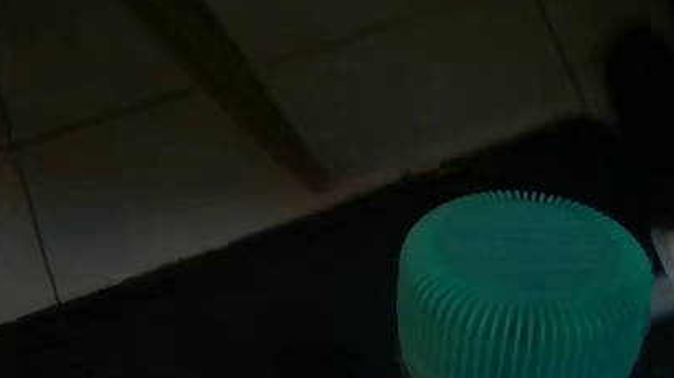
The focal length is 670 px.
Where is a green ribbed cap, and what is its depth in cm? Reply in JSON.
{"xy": [526, 289], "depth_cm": 6.9}
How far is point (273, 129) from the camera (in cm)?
54.0
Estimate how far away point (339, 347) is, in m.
0.629
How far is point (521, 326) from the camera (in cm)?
6.6
